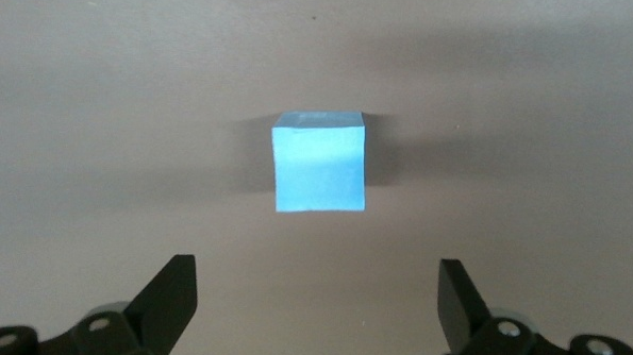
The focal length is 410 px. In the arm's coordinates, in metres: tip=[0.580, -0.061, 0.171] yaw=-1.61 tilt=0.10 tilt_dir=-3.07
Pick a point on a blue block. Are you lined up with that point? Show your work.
Blue block: at (318, 162)
Spot straight below the gripper: (326, 191)
Offset right in the picture ≈ -0.004 m
Offset up in the picture ≈ 0.021 m
Picture right, in the arm's axes = (cos(yaw), sin(yaw)) = (cos(-1.61), sin(-1.61)) = (-0.039, -0.999)
Picture up, in the arm's axes = (-sin(yaw), cos(yaw)) = (0.999, -0.039)
Move = offset right × picture right + offset up × picture up = -0.004 × (-0.039, -0.999) + 0.021 × (0.999, -0.039) = (0.021, 0.003) m
Goal = tip + move = (0.580, -0.061) + (0.021, 0.003) = (0.601, -0.058) m
Length of the move = √(0.021² + 0.003²) = 0.021 m
Lined up (within 0.02 m)? 0.021 ≥ 0.02, so no
